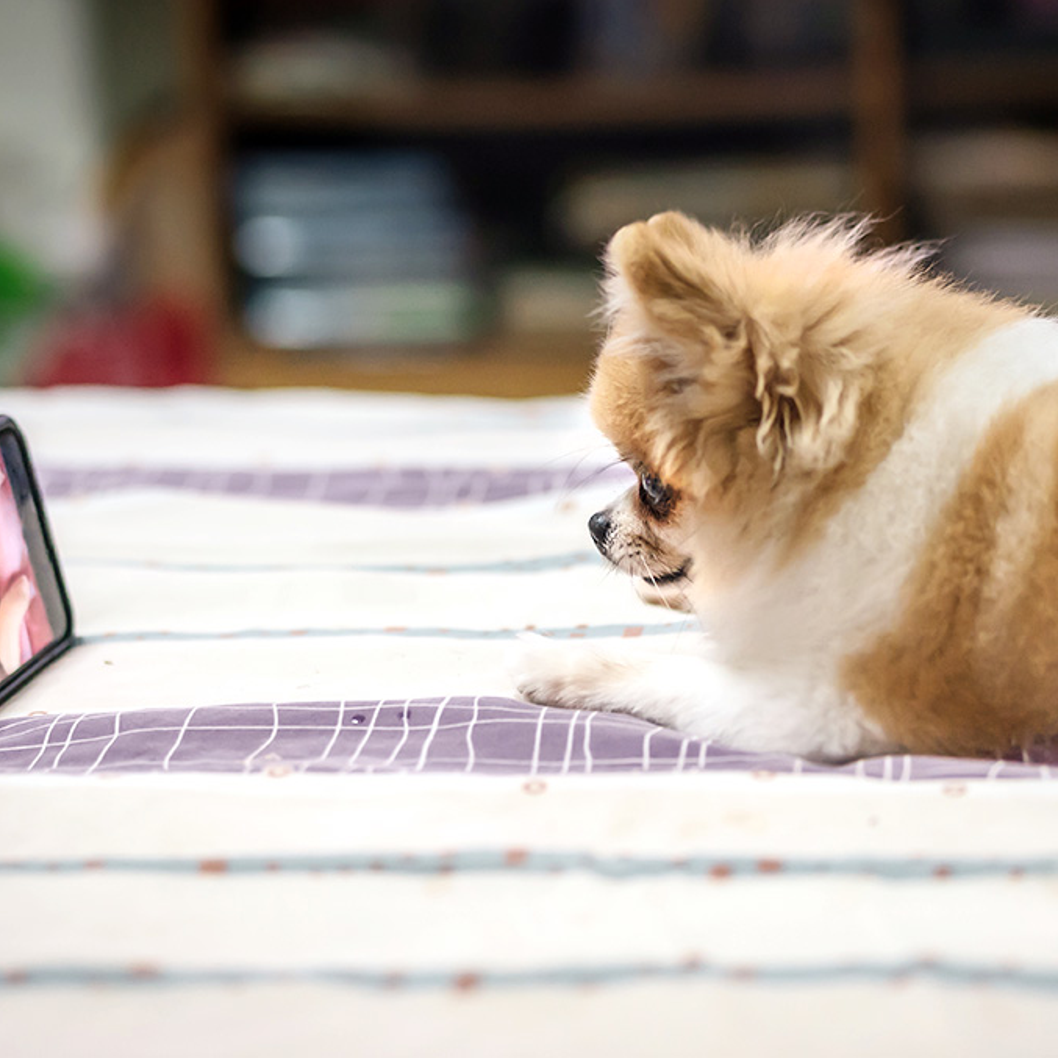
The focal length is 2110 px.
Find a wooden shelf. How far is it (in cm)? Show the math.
Location: (568, 103)
Endpoints: (230, 113), (849, 89)
Apparent span = √((849 − 230)² + (113 − 89)²) = 619 px
Physical span ≈ 52.1 cm
Depth = focal length × physical span ÷ apparent span = 2110 × 52.1 ÷ 619 = 177.6 cm
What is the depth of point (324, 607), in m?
0.812
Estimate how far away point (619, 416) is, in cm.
73.9
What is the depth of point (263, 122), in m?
1.806
